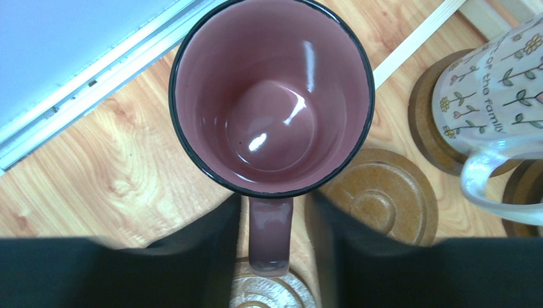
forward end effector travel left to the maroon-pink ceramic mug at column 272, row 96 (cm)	3
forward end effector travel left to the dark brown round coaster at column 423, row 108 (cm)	10
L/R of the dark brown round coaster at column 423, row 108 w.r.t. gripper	right
